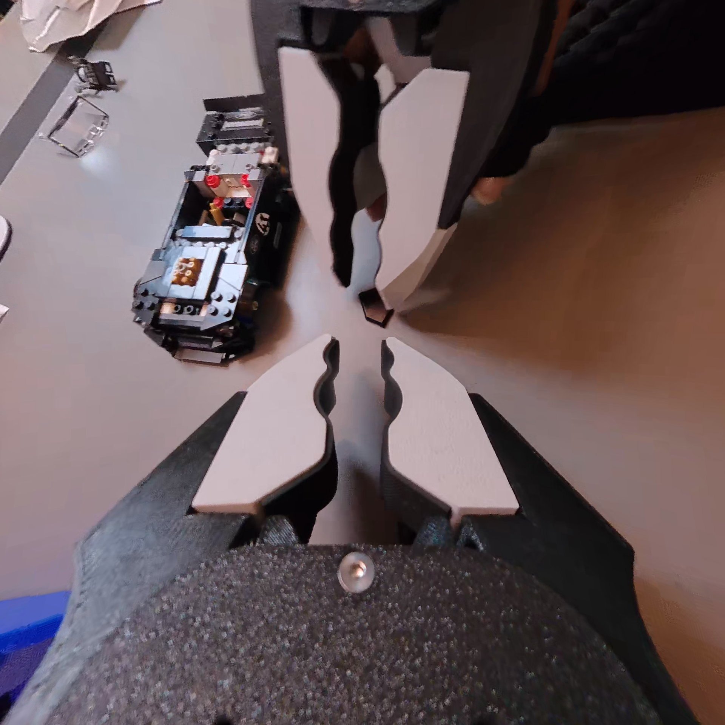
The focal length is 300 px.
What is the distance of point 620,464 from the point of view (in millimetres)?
129

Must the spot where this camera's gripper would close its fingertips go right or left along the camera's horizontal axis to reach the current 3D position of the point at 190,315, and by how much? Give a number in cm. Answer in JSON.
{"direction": "left", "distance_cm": 9.2}

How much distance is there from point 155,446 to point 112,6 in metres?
0.43

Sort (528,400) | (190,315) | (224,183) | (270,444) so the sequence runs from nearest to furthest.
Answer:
(270,444)
(528,400)
(190,315)
(224,183)

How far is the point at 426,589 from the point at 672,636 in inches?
5.45

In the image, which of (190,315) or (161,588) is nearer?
(161,588)

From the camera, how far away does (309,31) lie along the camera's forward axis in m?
0.10

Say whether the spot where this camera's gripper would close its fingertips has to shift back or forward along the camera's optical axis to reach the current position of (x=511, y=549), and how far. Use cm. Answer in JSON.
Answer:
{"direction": "back", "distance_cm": 8.7}

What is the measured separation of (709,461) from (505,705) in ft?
0.49

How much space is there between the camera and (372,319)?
6.66 inches

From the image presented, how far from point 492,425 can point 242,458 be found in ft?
0.21

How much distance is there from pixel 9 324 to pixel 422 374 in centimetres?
30.6

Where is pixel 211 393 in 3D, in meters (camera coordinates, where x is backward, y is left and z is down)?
(-0.176, 0.088, 0.018)

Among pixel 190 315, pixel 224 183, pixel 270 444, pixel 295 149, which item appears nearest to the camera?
pixel 270 444

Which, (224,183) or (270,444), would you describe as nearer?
(270,444)

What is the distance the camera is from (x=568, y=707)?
37 mm

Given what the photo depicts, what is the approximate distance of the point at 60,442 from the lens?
0.19 metres

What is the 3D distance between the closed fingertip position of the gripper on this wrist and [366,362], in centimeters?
2.3

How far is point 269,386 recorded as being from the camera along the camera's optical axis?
95 millimetres

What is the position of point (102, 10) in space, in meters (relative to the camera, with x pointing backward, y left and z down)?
(-0.288, 0.246, -0.334)

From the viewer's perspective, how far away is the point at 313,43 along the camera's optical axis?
0.327ft

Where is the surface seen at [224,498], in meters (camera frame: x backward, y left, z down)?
(-0.063, 0.029, 0.028)

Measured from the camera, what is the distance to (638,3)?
0.17 m

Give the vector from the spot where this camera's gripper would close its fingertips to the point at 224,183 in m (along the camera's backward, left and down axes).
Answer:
(-0.051, 0.087, -0.105)

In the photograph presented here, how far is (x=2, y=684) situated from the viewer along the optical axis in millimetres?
151

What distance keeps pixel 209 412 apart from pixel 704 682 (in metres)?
0.23

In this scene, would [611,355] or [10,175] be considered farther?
[10,175]
